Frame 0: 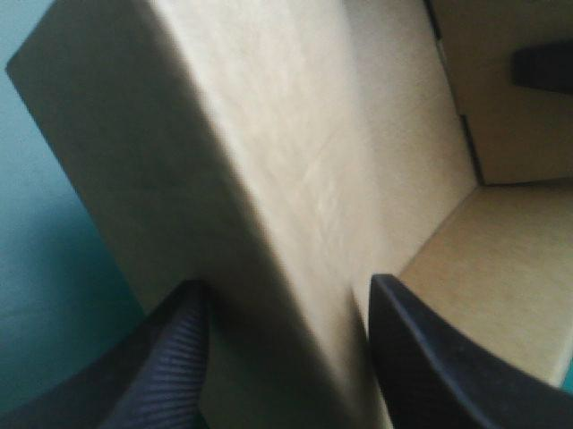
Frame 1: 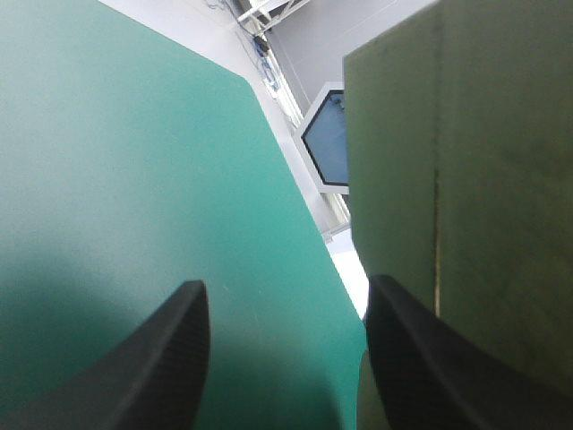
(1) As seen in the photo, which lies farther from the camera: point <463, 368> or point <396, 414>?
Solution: point <396, 414>
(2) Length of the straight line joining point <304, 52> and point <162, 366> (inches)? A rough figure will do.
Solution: approximately 50 inches
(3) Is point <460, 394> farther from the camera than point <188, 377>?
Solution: nope
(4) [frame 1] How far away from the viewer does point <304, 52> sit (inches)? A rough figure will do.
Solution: approximately 50 inches
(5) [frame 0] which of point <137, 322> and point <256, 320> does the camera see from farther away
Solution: point <137, 322>
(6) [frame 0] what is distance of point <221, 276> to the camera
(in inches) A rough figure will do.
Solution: approximately 4 inches
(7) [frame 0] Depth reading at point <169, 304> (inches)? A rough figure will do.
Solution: approximately 4 inches
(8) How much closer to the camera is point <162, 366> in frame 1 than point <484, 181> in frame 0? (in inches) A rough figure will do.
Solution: 9 inches
